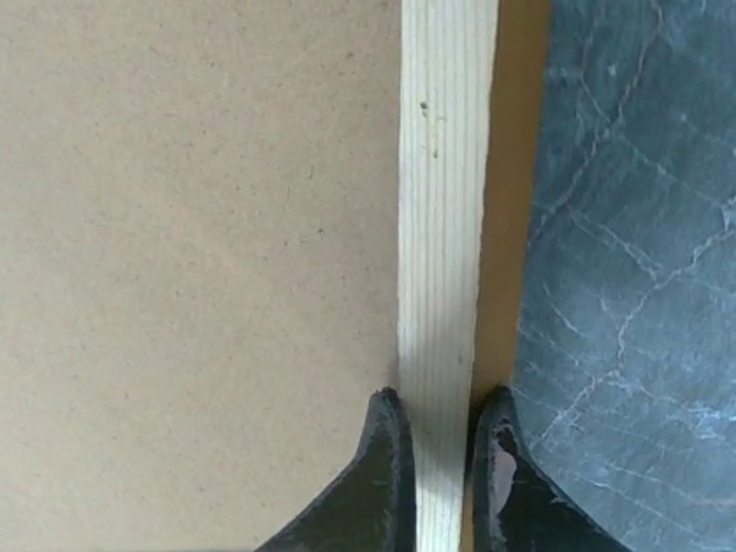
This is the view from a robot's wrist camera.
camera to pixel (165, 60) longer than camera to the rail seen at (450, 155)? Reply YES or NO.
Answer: YES
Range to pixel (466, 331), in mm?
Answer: 133
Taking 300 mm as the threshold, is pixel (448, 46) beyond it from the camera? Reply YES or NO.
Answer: NO
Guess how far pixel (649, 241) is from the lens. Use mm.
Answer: 162
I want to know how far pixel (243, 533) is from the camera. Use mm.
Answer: 236
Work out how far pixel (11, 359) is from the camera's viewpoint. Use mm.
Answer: 261
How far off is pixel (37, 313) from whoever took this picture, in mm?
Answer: 243
